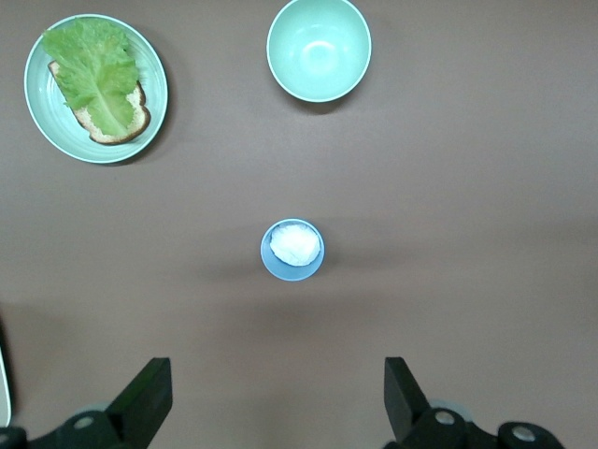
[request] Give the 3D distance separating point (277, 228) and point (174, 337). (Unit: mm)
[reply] 244 mm
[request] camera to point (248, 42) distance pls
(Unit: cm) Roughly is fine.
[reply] 51 cm
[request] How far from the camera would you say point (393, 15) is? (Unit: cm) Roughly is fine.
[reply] 50 cm
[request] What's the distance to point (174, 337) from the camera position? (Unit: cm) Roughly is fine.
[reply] 57 cm
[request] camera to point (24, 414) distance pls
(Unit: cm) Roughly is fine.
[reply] 60 cm
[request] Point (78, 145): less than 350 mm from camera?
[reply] no
